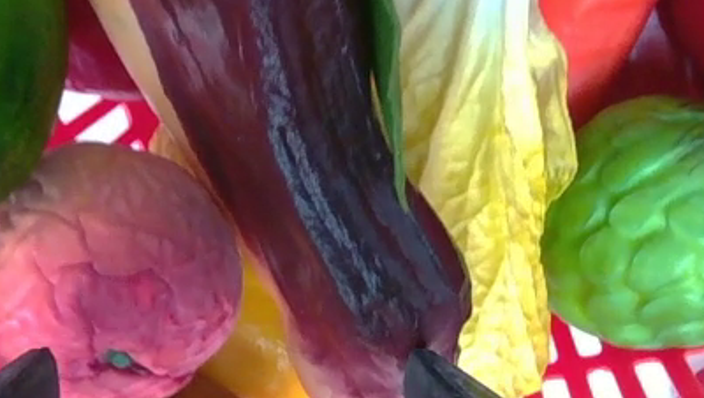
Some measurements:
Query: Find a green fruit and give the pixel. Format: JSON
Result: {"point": [674, 217]}
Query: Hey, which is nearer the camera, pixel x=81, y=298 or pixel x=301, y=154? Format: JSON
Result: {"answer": "pixel x=301, y=154"}
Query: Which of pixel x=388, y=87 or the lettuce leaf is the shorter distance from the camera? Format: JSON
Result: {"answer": "pixel x=388, y=87"}
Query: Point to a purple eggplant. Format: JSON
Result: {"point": [278, 92]}
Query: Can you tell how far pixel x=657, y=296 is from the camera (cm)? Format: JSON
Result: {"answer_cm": 21.2}
